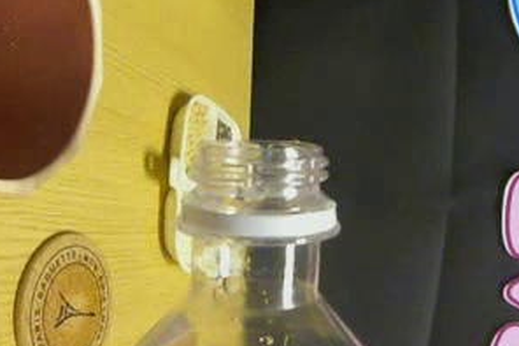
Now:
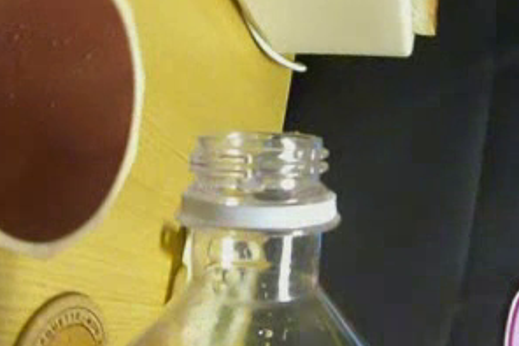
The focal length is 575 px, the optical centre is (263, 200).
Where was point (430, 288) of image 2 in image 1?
[421, 188]
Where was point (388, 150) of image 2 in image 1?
[361, 52]
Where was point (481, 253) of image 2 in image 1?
[466, 145]
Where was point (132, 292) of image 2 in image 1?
[124, 223]
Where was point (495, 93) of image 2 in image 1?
out of view
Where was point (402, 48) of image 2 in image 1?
out of view
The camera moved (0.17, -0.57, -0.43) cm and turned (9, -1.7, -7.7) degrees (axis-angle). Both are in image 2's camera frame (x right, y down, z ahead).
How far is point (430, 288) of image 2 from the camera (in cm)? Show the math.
In image 1: (421, 188)
Lens distortion: too large to triangulate
Depth by eye ≈ 66.5 cm
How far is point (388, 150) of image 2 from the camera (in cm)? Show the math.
In image 1: (361, 52)
Lens distortion: too large to triangulate
Depth by eye ≈ 71.4 cm
